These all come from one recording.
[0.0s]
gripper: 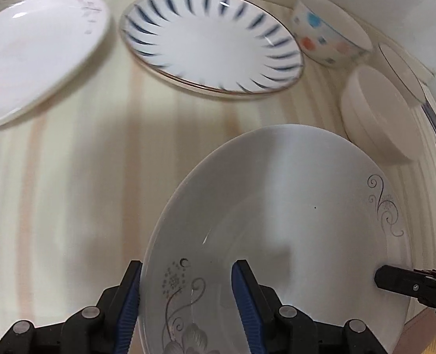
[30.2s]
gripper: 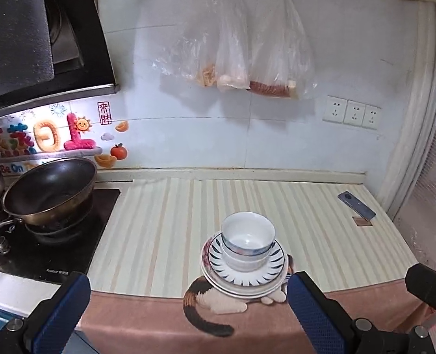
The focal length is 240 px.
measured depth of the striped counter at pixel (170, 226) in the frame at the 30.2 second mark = 64 centimetres
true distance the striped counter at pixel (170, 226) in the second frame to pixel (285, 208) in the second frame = 35 centimetres
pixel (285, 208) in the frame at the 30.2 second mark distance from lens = 73 centimetres
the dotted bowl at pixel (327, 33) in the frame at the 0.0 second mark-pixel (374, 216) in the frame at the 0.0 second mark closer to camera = pixel (374, 216) in the frame at the 0.0 second mark
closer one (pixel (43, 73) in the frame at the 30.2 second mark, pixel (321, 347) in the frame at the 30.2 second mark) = pixel (321, 347) in the frame at the 30.2 second mark
